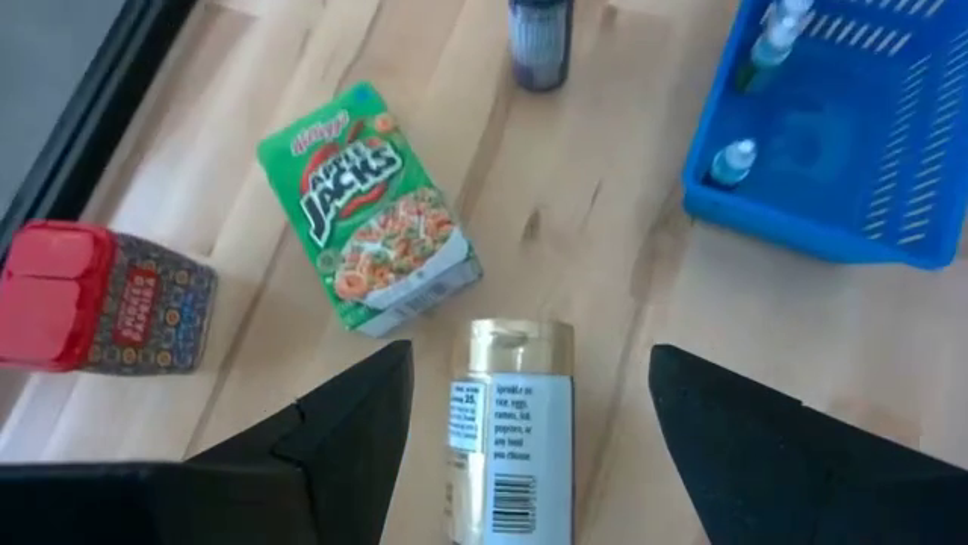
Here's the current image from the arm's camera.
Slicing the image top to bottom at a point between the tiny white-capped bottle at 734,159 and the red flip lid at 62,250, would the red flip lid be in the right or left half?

left

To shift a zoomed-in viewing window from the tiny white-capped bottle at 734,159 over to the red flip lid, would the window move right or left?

left

